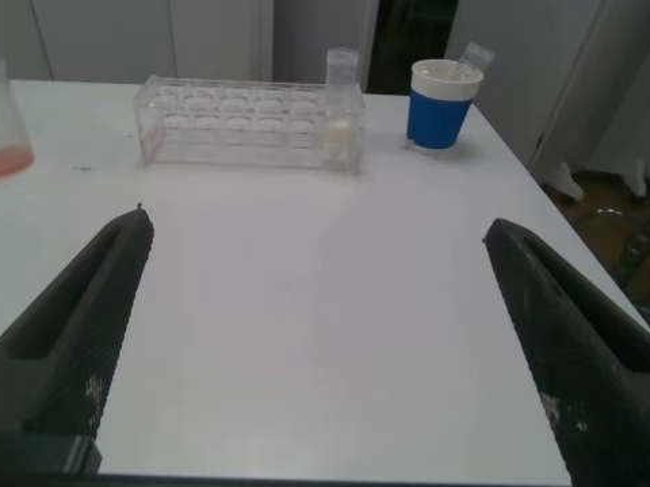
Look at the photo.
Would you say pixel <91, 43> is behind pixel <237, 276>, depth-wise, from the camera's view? yes
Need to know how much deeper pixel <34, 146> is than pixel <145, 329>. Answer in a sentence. Taking pixel <145, 329> as the reference, pixel <34, 146> is farther away by 18.0 cm.
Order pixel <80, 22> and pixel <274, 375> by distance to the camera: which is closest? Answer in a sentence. Between pixel <80, 22> and pixel <274, 375>, the one that comes first in depth is pixel <274, 375>.
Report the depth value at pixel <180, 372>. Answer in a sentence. The camera sees pixel <180, 372> at a depth of 27.8 cm.
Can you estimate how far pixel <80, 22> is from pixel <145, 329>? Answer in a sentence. The distance separating pixel <145, 329> and pixel <80, 22> is roughly 130.8 cm.
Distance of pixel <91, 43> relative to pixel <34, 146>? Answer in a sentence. Measured in 3D, the distance from pixel <34, 146> to pixel <91, 43> is 99.6 cm.
